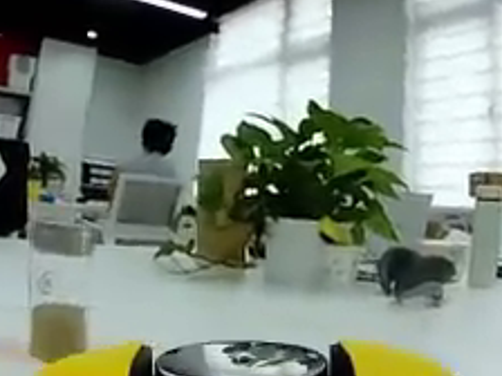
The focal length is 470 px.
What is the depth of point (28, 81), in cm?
470.3
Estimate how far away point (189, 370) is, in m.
0.097
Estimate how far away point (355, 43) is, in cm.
300.5
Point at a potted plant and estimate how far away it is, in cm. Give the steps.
Position in the image: (312, 171)
Edge pixels: (247, 212), (388, 166)
Size in the image = √((388 − 247)² + (212 − 166)²) = 148 px
True size ≈ 28.1 cm
Distance = focal length × true size / size in the image = 470 × 28.1 / 148 = 89.2 cm
